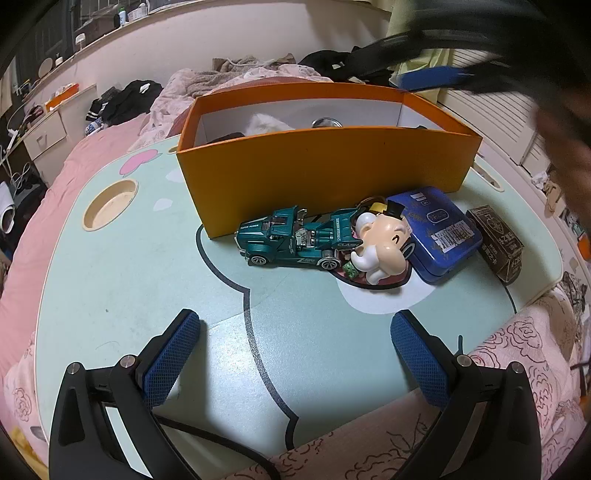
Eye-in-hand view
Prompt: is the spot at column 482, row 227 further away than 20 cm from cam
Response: No

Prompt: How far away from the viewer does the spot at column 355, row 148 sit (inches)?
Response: Its depth is about 4.8 in.

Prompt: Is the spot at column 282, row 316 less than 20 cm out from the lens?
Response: Yes

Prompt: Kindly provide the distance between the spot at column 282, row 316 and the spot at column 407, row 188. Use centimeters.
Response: About 13.6 cm apart.

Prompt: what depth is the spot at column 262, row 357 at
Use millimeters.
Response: It's about 103 mm away.

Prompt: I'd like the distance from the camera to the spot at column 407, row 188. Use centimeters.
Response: It's roughly 16.1 cm from the lens.

